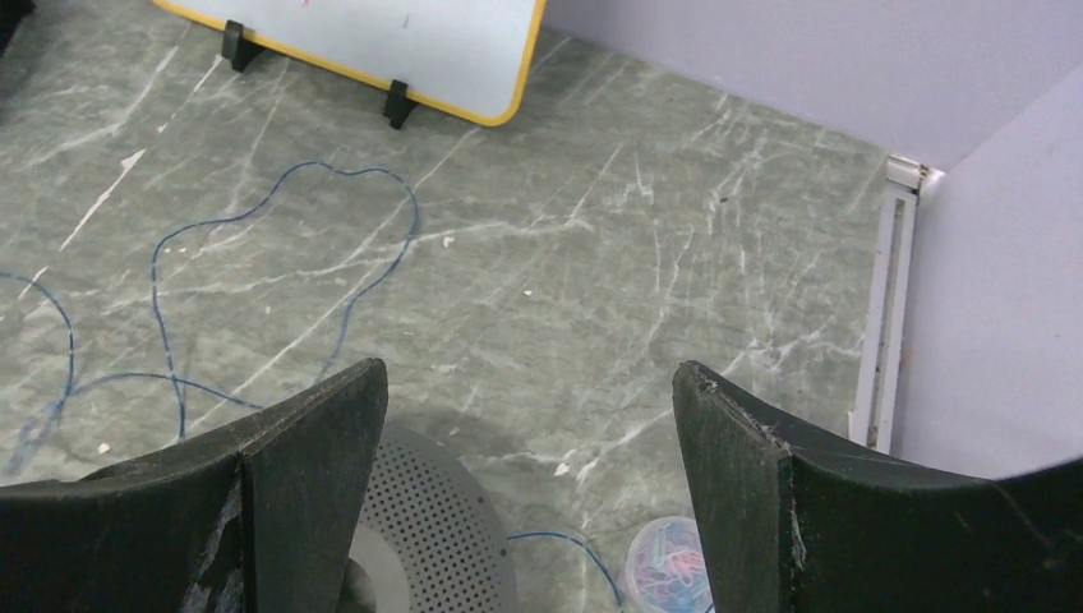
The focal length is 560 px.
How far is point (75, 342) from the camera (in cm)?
38.1
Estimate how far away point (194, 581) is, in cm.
6.9
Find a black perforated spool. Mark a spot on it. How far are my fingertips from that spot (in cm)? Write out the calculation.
Where the fingertips would meet: at (530, 373), depth ≈ 14.9 cm
Black perforated spool: at (431, 514), depth ≈ 30.0 cm
Ahead = object depth - fingertip depth = 30.0 - 14.9 = 15.1 cm
Right of the fingertips ≈ -6.0 cm
Down from the fingertips ≈ 9.5 cm
Total distance = √(ahead² + right² + down²) = √(15.1² + (-6.0)² + 9.5²) = 18.8 cm
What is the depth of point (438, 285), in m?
0.42
